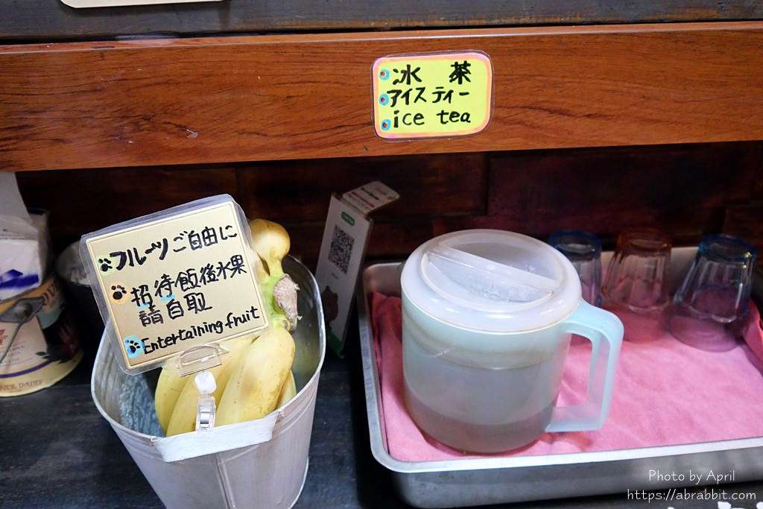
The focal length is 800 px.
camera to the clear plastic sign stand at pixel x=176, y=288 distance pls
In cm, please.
About 60.1 centimetres.
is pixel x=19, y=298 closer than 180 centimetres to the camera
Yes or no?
Yes.
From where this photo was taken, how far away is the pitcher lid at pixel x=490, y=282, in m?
0.691 metres, roughly.
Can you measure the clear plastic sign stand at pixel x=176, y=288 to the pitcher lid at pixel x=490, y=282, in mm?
Around 266 millimetres, point to point.
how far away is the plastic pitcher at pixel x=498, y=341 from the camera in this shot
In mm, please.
Roughly 651 millimetres from the viewpoint.
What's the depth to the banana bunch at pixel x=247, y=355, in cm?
Approximately 62.1 centimetres.
